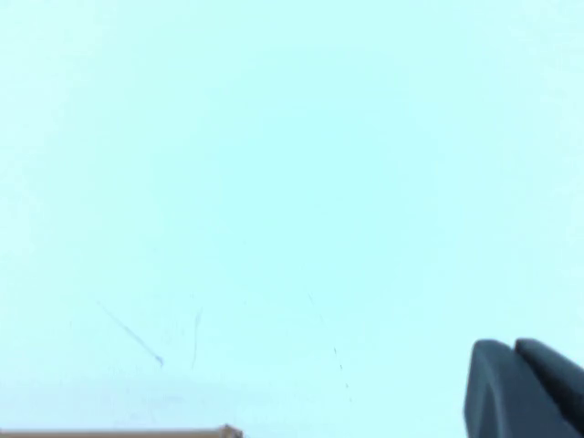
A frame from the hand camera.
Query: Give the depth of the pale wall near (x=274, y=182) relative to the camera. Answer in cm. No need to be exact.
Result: Approximately 62cm.
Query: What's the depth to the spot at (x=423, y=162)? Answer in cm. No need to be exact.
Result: Approximately 62cm.
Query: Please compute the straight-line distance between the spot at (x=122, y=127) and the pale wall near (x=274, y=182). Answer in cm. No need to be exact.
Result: Approximately 18cm.
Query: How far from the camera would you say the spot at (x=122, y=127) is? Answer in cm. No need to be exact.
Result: Approximately 61cm.
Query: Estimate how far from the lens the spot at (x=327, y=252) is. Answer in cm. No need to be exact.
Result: Approximately 63cm.
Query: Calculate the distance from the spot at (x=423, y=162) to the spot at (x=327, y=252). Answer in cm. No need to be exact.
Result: Approximately 15cm.
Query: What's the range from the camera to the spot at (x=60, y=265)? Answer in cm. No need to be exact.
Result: Approximately 62cm.
